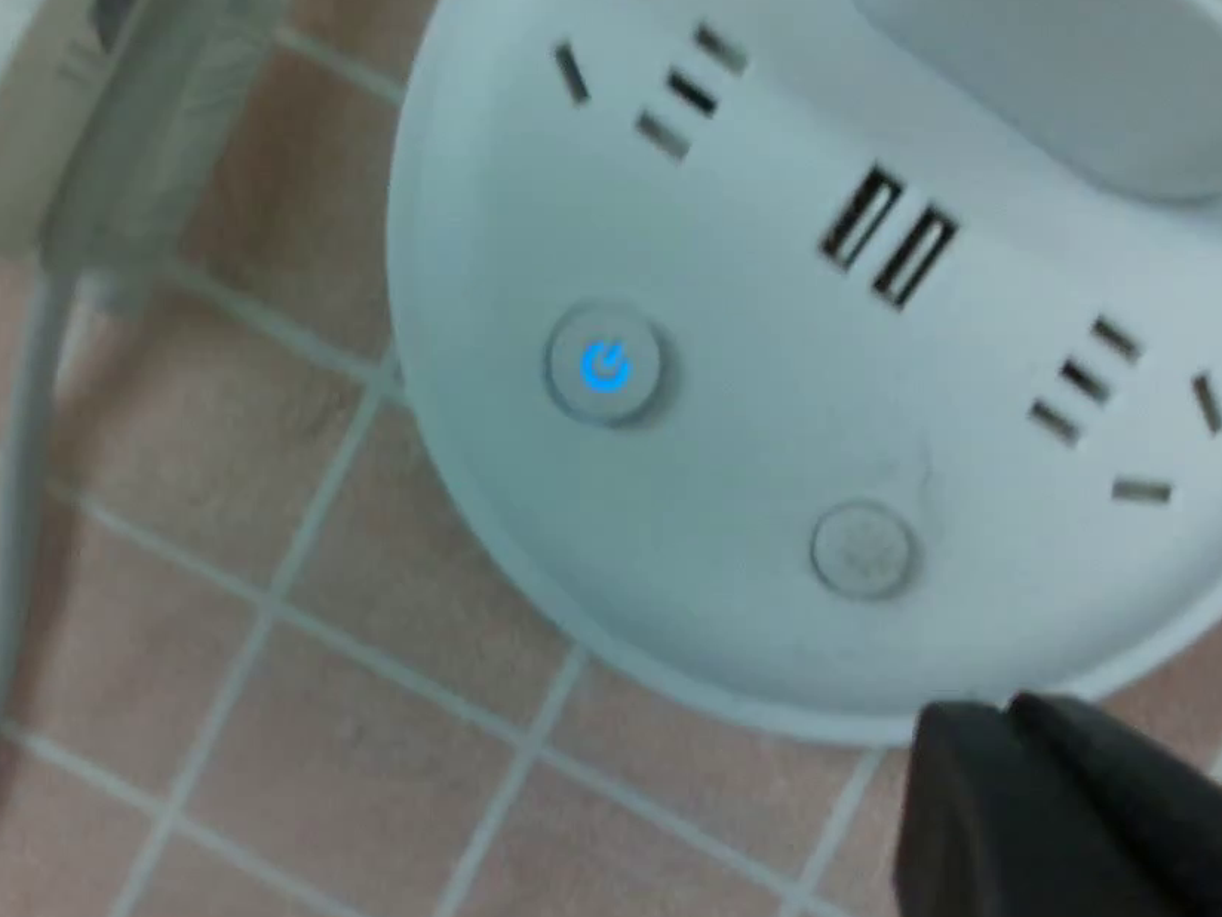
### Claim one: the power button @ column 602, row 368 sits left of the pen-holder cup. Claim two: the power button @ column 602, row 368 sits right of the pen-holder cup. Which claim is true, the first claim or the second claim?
The first claim

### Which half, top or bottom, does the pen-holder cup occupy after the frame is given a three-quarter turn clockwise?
Top

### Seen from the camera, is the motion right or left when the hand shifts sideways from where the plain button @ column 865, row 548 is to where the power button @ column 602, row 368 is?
Left

